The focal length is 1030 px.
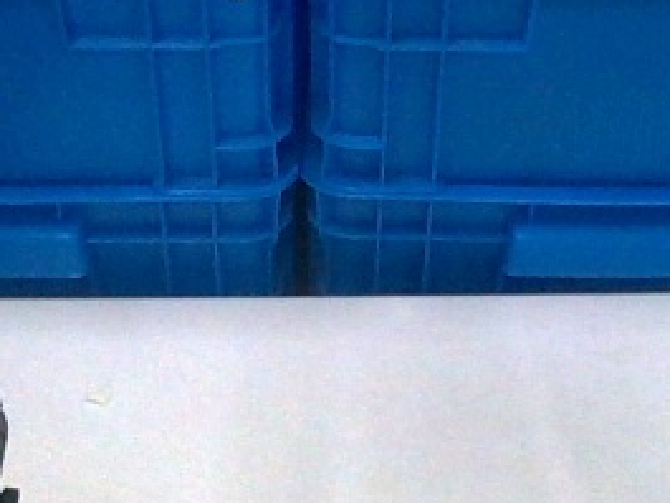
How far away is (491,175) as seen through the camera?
51.4cm

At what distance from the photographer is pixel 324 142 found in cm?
50.6

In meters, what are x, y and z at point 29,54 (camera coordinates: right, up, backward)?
(-0.141, 0.091, -0.468)

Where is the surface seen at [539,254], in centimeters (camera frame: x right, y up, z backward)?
(10.5, -0.1, -52.4)

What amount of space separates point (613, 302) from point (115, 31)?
0.280 m

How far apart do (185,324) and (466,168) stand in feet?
0.526

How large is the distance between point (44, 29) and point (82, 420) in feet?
0.580

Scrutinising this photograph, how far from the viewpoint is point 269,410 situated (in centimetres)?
46.6

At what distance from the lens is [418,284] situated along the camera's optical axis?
552 millimetres

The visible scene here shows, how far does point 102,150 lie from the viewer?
49.9 centimetres

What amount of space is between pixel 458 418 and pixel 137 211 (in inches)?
7.45

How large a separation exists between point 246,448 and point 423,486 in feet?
0.254

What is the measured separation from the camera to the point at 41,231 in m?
0.515

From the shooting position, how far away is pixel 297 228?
55.8 cm

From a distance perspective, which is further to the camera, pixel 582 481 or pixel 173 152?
pixel 173 152

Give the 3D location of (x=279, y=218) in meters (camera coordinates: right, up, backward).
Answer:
(-0.028, 0.018, -0.532)

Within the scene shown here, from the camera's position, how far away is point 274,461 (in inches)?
17.40

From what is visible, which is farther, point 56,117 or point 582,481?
point 56,117

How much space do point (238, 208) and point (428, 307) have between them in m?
0.108

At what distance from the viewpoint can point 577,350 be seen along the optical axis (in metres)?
0.496

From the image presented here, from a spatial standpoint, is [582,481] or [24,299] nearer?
[582,481]
